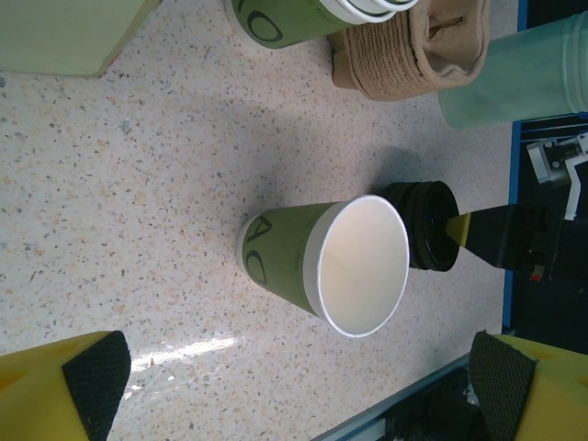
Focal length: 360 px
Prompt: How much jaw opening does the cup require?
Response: The cup measures 77 millimeters across.

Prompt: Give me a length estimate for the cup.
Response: End to end, the cup spans about 115 millimeters.

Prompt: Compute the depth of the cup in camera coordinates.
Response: From where the picture was taken, the cup is about 263 millimeters away.

